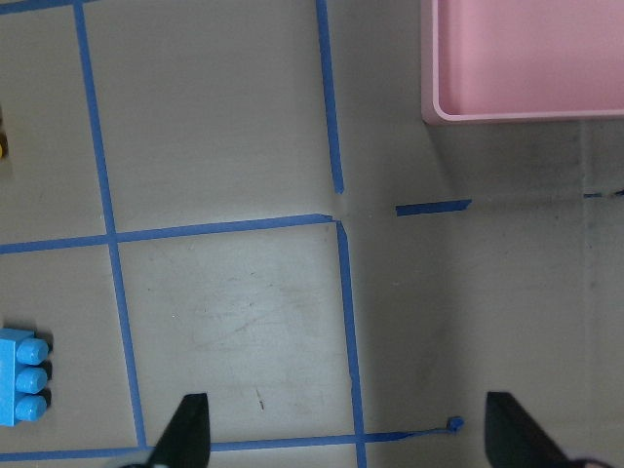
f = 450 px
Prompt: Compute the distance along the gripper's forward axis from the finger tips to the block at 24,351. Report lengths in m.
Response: 0.295m

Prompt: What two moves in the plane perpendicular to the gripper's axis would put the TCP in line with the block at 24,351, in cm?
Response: 31.5cm left; 9.6cm down

